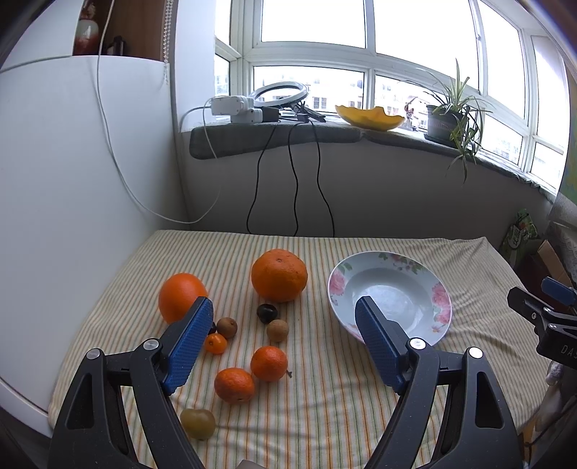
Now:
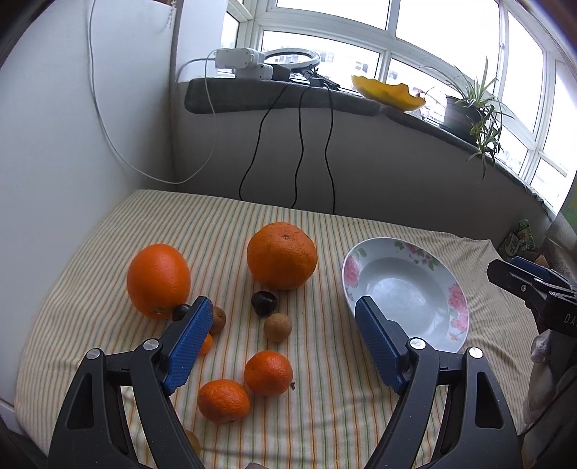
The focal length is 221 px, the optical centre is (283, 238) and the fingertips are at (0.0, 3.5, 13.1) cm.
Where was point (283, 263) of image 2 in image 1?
[277, 281]
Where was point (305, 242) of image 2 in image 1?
[295, 263]
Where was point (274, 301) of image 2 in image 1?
[274, 311]
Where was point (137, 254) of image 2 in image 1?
[165, 282]
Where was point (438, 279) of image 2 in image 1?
[422, 281]
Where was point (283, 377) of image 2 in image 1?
[278, 364]
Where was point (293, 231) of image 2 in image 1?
[285, 255]
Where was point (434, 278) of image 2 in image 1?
[418, 281]
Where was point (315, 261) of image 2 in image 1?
[305, 277]
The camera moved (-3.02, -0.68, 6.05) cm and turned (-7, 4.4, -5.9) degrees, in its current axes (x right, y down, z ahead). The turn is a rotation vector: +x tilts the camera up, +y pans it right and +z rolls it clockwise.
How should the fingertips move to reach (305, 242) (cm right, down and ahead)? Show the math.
In image 1: (295, 263)
Lens distortion: small
With the camera's turn undone = (295, 263) rotated by (7, -4.4, 5.9) degrees = (277, 236)
Shift in x = 277 - 305 = -28 px
Pixels from centre = 277 - 283 = -6 px
Depth = (focal length * move right - pixels from centre * move ahead) / shift = (221 * (-3.02) - (-6) * 6.05) / (-28) = (-667.42 - (-36.3)) / (-28) = -631.12 / (-28) = 22.5 cm
Right of the camera = (x - centre x) * depth / focal length = (305 - 283) * 22.5 / 221 = 2.2 cm
Down from the camera = (y - centre y) * depth / focal length = (242 - 238) * 22.5 / 221 = 0.4 cm
From the fingertips = (right, down, depth) - fingertips = (2.2, 0.4, 22.5) - (0.0, 3.5, 13.1) = (2.2, -3.1, 9.4) cm
Would the fingertips close on that exact spot? no
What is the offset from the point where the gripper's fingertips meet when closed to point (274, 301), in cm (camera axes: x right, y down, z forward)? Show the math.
In image 1: (274, 311)
Lens distortion: small
With the camera's turn undone = (274, 311) rotated by (7, -4.4, 5.9) degrees = (252, 280)
Shift in x = 252 - 274 = -22 px
Pixels from centre = 252 - 283 = -31 px
Depth = (focal length * move right - pixels from centre * move ahead) / shift = (221 * (-3.02) - (-31) * 6.05) / (-22) = (-667.42 - (-187.55)) / (-22) = -479.87 / (-22) = 21.8 cm
Right of the camera: about -0.9 cm
Down from the camera: about 6.4 cm
From the fingertips = (right, down, depth) - fingertips = (-0.9, 6.4, 21.8) - (0.0, 3.5, 13.1) = (-0.9, 2.9, 8.7) cm
Would the fingertips close on that exact spot? no
